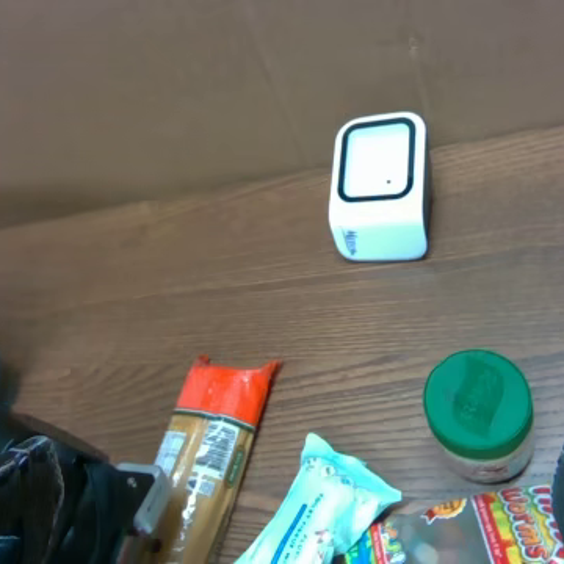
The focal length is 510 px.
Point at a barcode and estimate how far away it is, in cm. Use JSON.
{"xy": [216, 448], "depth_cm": 42.0}
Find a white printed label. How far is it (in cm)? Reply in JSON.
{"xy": [174, 439], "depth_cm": 43.5}
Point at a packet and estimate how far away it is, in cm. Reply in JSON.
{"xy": [337, 495], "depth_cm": 35.1}
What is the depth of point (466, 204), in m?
0.510
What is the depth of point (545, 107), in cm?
51.2
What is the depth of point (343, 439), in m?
0.418
